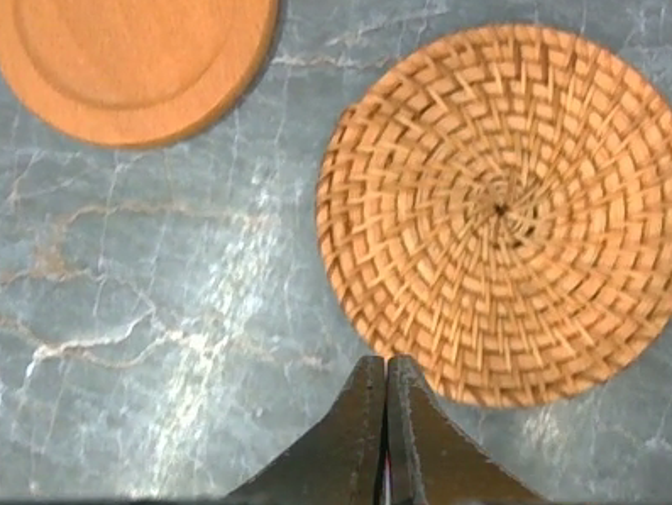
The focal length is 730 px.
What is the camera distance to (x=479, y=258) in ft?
0.668

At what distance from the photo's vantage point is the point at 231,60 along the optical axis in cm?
21.7

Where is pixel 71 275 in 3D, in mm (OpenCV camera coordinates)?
(-80, 7, 230)

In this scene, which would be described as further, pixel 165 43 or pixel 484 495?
pixel 165 43

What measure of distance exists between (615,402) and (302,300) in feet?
0.312

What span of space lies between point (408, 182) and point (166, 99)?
7.5 centimetres

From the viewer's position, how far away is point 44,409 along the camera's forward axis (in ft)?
0.756

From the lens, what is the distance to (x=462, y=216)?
205mm

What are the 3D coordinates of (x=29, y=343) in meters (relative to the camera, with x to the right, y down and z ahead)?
(-0.094, 0.028, 0.232)

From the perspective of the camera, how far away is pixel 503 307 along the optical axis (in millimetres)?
202

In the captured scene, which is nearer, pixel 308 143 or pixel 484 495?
pixel 484 495

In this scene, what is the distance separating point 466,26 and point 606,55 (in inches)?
1.60

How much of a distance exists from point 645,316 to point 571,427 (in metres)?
0.038

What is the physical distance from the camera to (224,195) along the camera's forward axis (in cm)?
22.3

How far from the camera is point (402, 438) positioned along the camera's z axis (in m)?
0.098

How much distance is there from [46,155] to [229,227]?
62 mm

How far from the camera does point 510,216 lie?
202mm

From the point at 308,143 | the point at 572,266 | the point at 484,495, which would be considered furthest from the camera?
the point at 308,143

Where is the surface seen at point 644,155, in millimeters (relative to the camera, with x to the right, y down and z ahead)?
(85, -27, 197)

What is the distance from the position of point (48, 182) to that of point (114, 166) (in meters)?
0.022

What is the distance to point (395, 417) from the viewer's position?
0.349 feet

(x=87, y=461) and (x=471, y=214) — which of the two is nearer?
(x=471, y=214)

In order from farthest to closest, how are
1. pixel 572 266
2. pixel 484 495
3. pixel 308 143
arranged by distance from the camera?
pixel 308 143
pixel 572 266
pixel 484 495
